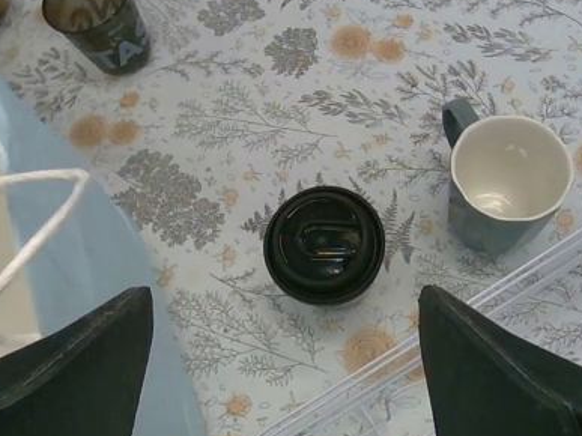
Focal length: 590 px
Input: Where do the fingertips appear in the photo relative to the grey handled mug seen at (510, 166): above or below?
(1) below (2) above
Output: (1)
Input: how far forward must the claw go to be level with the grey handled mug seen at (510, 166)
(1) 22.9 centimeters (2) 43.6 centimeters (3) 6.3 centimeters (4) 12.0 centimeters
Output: (1)
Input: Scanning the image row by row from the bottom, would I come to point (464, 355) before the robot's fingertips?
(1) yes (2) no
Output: (1)
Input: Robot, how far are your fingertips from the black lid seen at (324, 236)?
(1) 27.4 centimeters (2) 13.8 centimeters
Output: (1)
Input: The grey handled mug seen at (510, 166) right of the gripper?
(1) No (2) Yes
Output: (2)
